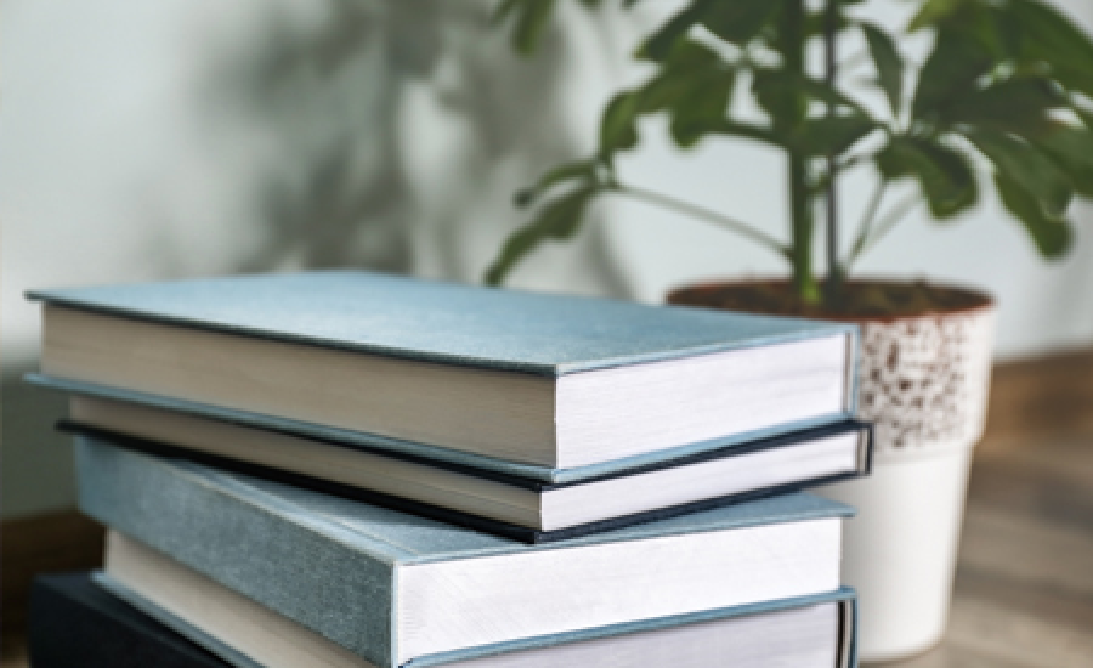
[INFO] direct distance the gray book cover at column 445, row 321–the book at column 452, row 368 (centimeters): 5.1
[INFO] which bigger the pot rim at column 856, row 319 or the gray book cover at column 445, row 321: gray book cover
[INFO] farther target (the gray book cover at column 445, row 321, the plant leaf at column 542, row 229): plant leaf
[INFO] dist the pot rim at column 856, row 319 to the plant leaf at column 542, row 229 (centimeters): 13.7
